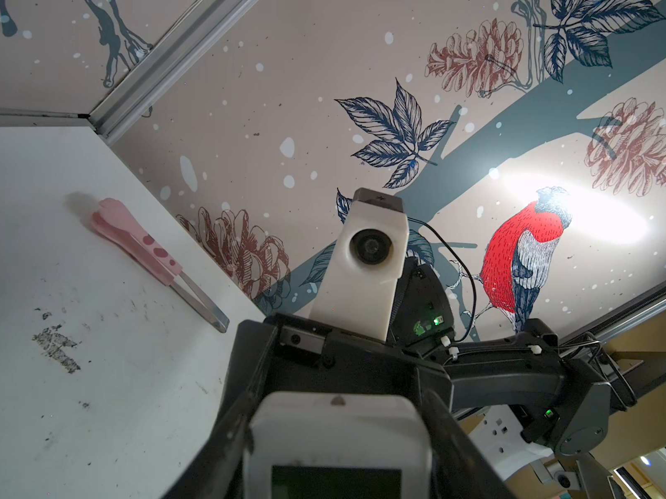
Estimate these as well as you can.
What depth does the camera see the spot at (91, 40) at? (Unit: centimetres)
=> 37.1 centimetres
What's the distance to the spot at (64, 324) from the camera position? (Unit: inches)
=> 10.9 inches
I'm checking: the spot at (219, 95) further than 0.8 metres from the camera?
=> no
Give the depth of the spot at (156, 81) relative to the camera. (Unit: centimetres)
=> 49.0 centimetres
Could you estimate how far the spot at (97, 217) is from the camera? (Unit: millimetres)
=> 358 millimetres
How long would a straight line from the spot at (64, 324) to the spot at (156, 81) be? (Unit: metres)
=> 0.408 metres
